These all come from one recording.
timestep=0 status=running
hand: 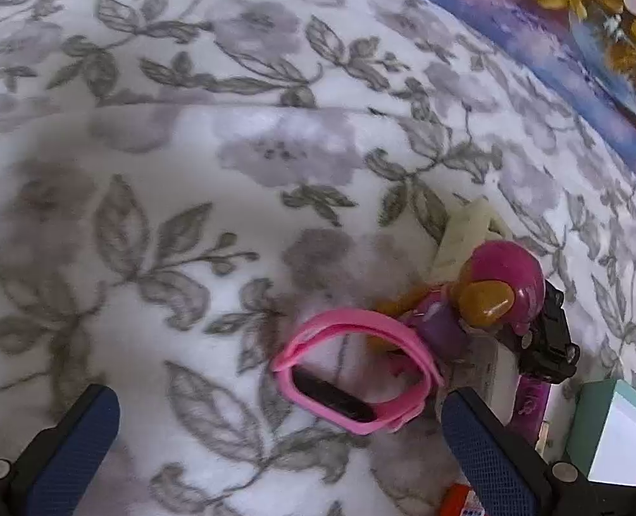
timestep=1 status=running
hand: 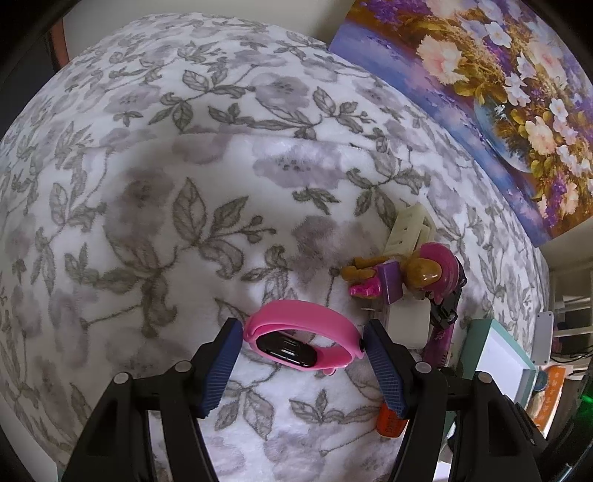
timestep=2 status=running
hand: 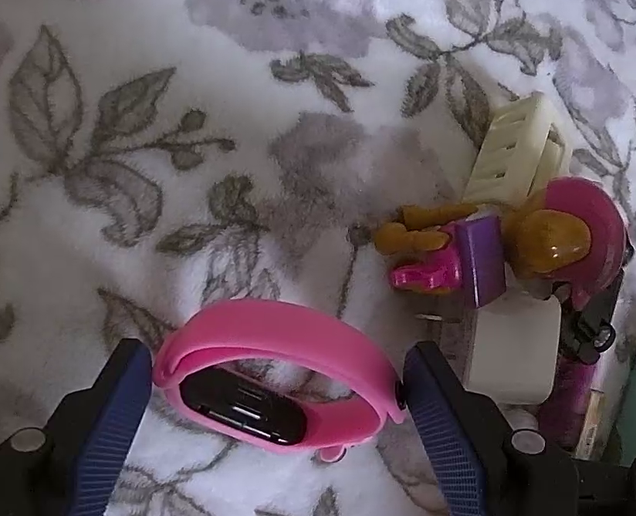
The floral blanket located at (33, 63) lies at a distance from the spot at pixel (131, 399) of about 11.3 cm.
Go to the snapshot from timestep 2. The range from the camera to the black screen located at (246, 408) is 12.4 cm.
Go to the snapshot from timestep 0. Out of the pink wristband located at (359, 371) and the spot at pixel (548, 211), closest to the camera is the pink wristband located at (359, 371).
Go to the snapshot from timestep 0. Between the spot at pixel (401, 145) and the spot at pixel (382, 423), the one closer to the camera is the spot at pixel (382, 423).
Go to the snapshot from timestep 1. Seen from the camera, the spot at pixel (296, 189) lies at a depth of 17.1 cm.
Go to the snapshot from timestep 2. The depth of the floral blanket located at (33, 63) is 12.5 cm.
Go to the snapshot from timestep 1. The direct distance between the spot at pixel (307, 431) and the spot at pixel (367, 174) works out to 22.0 cm.
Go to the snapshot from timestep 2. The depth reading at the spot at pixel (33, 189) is 12.3 cm.
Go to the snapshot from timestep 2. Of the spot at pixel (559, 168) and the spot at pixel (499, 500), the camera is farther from the spot at pixel (559, 168).
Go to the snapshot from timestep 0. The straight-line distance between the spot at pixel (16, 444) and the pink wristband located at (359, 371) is 16.1 cm.
